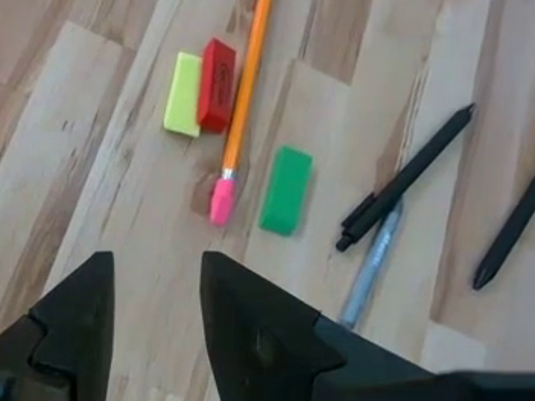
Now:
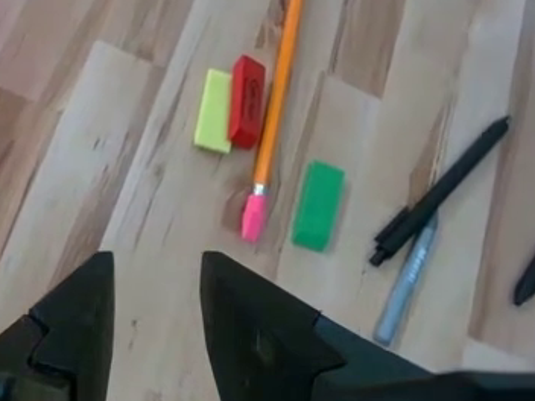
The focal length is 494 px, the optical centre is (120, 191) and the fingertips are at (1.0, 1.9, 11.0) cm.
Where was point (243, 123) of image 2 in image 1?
[213, 107]
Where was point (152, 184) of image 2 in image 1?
[121, 167]
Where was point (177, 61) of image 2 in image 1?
[147, 44]
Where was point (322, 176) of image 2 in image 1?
[291, 162]
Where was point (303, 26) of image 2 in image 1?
[274, 12]
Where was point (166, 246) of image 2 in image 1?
[134, 230]
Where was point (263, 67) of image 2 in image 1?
[234, 51]
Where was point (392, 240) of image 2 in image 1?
[358, 226]
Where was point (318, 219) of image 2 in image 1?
[286, 204]
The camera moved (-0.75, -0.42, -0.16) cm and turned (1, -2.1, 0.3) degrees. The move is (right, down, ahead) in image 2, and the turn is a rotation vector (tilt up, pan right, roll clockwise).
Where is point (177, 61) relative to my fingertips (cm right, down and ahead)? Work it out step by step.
In image 1: (147, 44)
Lens distortion: small
Corrected for the turn = (147, 44) rotated by (-1, 2.1, -0.3) degrees = (164, 53)
Shift in x = 164 − 177 = -13 px
Pixels from centre = 164 − 120 = 44 px
Depth = (focal length × move right − pixels from centre × move ahead) / shift = (494 × (-0.75) − 44 × (-0.16)) / (-13) = (-370.5 − (-7.04)) / (-13) = -363.46 / (-13) = 28.0 cm
Right of the camera = (x − centre x) × depth / focal length = (177 − 120) × 28.0 / 494 = 3.2 cm
Down from the camera = (y − centre y) × depth / focal length = (61 − 191) × 28.0 / 494 = -7.4 cm
From the fingertips = (right, down, depth) − fingertips = (3.2, -7.4, 28.0) − (1.0, 1.9, 11.0) = (2.2, -9.3, 17.0) cm
Between the fingers? no
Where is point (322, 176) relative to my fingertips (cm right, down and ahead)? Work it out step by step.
In image 1: (291, 162)
Lens distortion: small, but the parallax is too slight for a reliable depth
Depth by eye ≈ 28.3 cm
Right of the camera = (x − centre x) × depth / focal length = (322 − 120) × 28.3 / 494 = 11.6 cm
Down from the camera = (y − centre y) × depth / focal length = (176 − 191) × 28.3 / 494 = -0.9 cm
From the fingertips = (right, down, depth) − fingertips = (11.6, -0.9, 28.3) − (1.0, 1.9, 11.0) = (10.6, -2.8, 17.3) cm
Between the fingers? no
